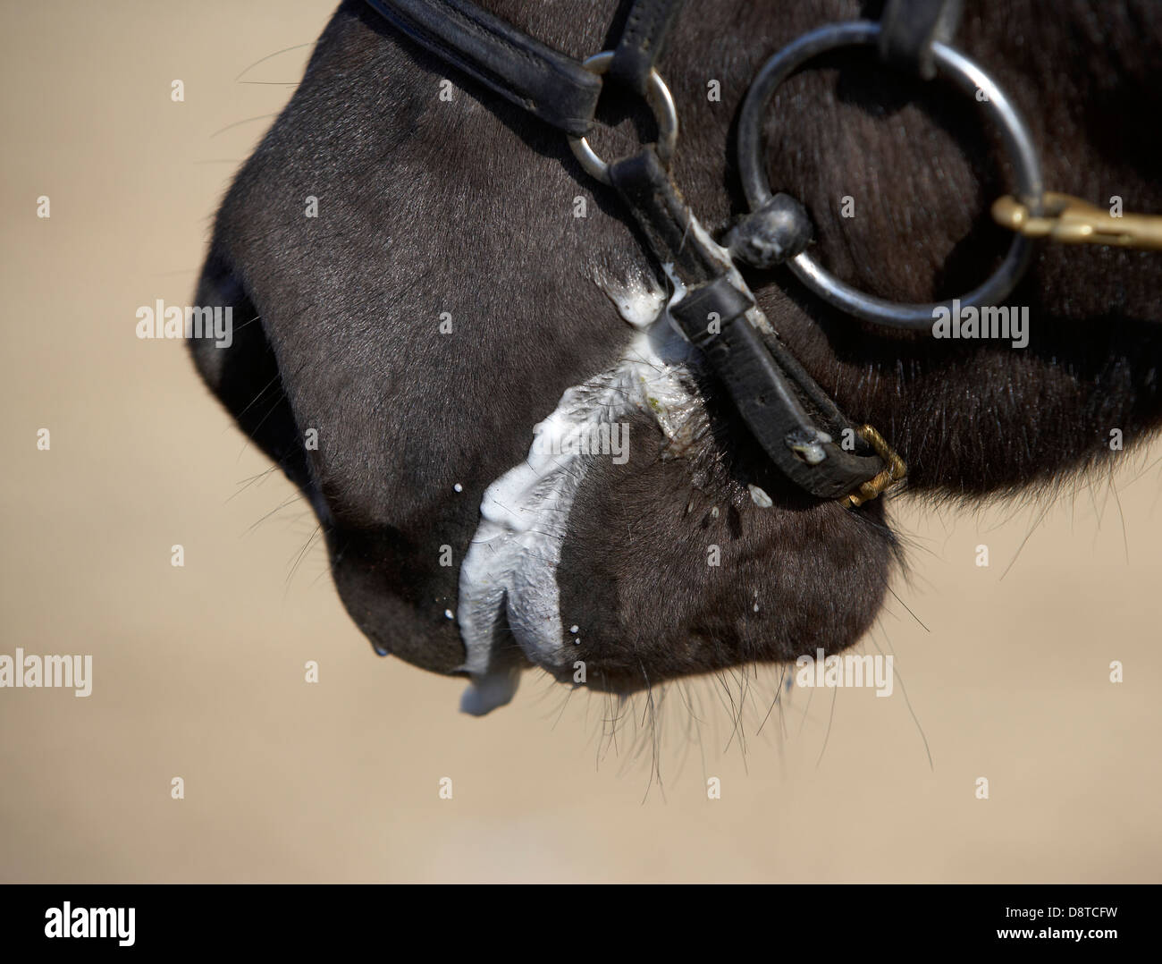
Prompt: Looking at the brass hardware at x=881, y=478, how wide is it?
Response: 0.018 m

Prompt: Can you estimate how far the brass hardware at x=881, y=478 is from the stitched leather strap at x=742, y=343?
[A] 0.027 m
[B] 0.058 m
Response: B

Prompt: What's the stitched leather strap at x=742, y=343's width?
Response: 0.013 m

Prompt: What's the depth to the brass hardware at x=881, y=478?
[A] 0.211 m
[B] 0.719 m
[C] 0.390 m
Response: C

